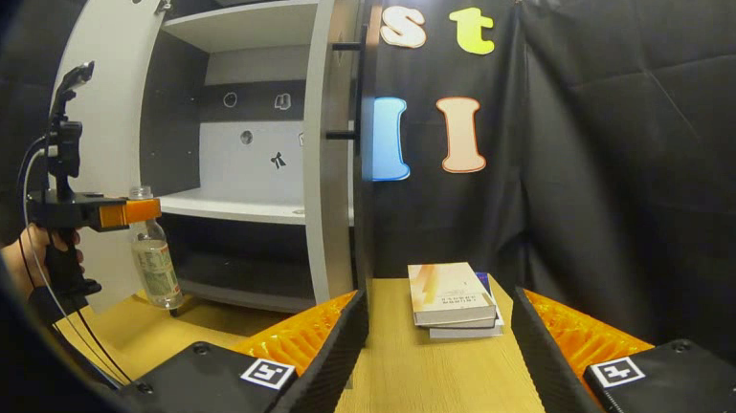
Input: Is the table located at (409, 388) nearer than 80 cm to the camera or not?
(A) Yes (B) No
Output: (A)
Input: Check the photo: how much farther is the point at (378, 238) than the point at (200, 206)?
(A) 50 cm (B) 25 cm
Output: (A)
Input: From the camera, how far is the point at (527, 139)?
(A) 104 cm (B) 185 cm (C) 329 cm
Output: (A)
